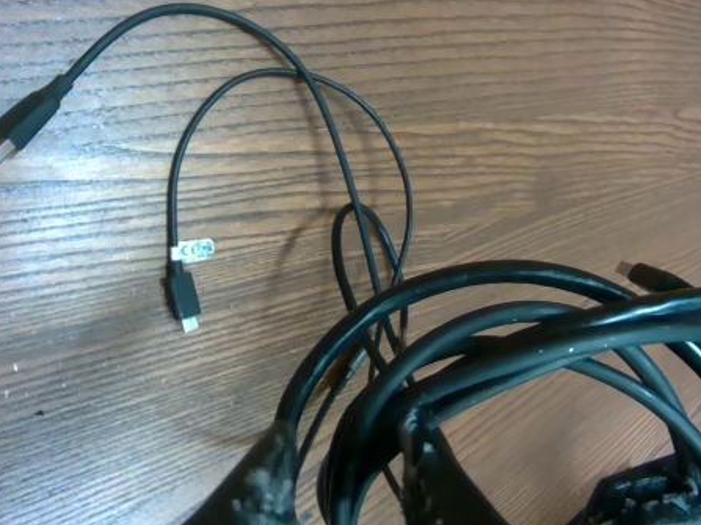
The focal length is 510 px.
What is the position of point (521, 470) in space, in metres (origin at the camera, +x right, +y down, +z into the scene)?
(0.142, 0.173, 0.417)

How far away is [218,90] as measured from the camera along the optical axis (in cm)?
24.8

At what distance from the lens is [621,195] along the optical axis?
19.38 inches

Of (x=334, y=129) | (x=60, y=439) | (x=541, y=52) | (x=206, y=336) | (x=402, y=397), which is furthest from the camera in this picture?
(x=541, y=52)

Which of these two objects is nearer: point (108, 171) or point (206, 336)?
point (108, 171)

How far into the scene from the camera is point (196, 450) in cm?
25.1

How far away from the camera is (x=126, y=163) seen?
0.226 meters

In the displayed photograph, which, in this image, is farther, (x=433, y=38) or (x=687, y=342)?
(x=433, y=38)

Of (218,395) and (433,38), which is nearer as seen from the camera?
(218,395)

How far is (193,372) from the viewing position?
0.248 meters

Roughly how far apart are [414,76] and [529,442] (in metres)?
0.306

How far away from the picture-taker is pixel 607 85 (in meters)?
0.467

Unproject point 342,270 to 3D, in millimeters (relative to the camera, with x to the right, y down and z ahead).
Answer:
(-5, 5, 295)

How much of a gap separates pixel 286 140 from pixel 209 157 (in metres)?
0.044

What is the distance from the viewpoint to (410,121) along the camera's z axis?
32.3cm

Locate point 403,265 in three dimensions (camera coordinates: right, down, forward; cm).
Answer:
(3.4, 0.2, 32.7)

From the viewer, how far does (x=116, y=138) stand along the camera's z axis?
0.223m

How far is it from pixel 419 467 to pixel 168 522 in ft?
0.716

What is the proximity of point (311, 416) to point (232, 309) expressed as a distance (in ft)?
0.258

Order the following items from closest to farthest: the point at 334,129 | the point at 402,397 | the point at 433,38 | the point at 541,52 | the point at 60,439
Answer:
the point at 402,397, the point at 60,439, the point at 334,129, the point at 433,38, the point at 541,52

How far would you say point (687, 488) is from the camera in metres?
0.099

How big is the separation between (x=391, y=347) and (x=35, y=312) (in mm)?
194

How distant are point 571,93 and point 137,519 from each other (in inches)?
17.23
